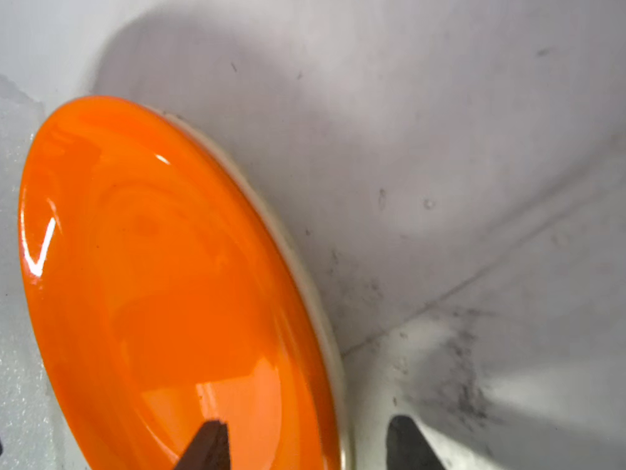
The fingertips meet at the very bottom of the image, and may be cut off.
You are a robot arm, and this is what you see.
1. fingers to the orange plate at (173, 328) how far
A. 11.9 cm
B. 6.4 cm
B.
